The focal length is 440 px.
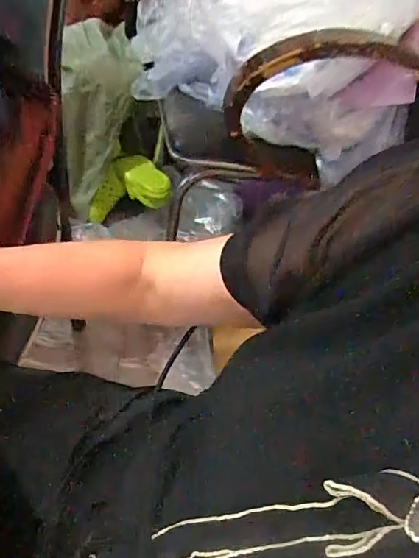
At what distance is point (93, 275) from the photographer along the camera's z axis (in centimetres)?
39.2

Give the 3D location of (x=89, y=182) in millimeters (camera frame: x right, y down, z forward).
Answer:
(-385, -286, 1447)

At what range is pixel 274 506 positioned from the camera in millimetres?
198

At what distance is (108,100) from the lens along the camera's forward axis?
1.364 m

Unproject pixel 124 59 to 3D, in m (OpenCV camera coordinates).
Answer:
(-0.265, -0.613, 1.440)

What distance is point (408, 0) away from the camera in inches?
38.90

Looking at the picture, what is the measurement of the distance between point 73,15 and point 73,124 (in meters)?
0.782

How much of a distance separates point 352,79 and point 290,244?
2.704ft

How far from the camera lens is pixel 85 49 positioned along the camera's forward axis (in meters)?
1.381

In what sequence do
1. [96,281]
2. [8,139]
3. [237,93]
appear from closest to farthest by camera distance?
[96,281] → [8,139] → [237,93]

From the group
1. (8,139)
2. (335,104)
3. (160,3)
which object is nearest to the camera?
(8,139)

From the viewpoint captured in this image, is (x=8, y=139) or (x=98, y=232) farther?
(x=98, y=232)

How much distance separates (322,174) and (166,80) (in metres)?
0.406

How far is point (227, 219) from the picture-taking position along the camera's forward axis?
1.522 metres

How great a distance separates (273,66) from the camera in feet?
2.925

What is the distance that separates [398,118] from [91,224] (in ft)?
2.709

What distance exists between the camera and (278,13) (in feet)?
3.309

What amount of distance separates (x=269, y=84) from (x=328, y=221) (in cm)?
77.4

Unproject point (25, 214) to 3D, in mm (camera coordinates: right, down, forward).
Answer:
(-304, -101, 728)

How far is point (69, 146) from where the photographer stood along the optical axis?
135.7 centimetres

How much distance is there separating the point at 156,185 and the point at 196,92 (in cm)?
35.1

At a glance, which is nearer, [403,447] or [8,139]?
[403,447]

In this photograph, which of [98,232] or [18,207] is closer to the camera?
[18,207]
